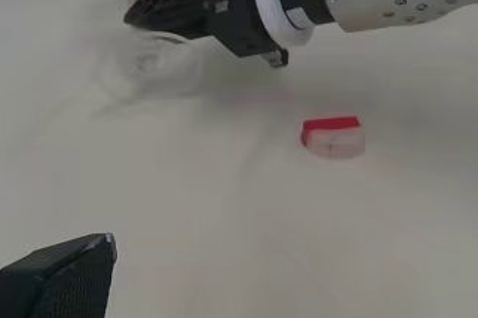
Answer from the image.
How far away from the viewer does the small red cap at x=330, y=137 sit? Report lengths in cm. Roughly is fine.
approximately 34 centimeters
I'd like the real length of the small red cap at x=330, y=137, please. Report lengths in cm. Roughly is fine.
approximately 4 centimeters
